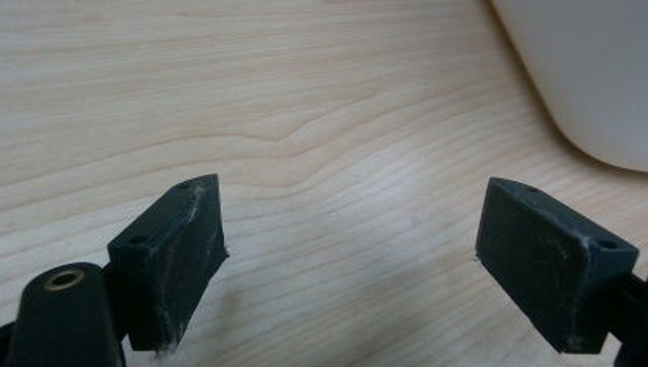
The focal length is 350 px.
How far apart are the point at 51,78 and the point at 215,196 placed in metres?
0.127

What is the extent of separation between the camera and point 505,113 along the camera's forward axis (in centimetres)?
17.9

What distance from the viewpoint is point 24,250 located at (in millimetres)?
110

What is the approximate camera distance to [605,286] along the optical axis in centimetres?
6.6

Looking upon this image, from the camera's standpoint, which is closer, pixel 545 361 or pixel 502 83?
pixel 545 361

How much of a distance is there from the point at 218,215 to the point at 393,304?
0.064 m

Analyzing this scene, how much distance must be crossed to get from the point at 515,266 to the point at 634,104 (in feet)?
0.390

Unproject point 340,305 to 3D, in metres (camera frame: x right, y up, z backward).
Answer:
(0.005, -0.040, -0.112)

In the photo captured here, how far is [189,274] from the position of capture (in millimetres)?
76

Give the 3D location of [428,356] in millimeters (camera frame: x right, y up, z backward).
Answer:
(32, -53, -106)

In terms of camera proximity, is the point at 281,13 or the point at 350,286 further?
the point at 281,13

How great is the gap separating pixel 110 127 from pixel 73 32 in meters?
0.077

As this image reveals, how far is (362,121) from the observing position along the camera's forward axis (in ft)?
0.534

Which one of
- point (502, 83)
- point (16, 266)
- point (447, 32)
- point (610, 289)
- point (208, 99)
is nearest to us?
point (610, 289)

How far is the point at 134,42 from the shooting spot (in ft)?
0.585

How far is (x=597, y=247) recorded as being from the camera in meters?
0.065

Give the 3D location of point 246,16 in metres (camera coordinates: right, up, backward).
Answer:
(-0.046, 0.099, -0.204)

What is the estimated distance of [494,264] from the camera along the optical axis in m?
0.093

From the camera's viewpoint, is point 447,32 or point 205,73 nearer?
point 205,73

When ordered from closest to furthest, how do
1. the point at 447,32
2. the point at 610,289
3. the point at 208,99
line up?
1. the point at 610,289
2. the point at 208,99
3. the point at 447,32

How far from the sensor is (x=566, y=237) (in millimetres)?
70

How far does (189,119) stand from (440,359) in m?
0.134

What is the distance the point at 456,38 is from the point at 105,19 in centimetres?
20.5
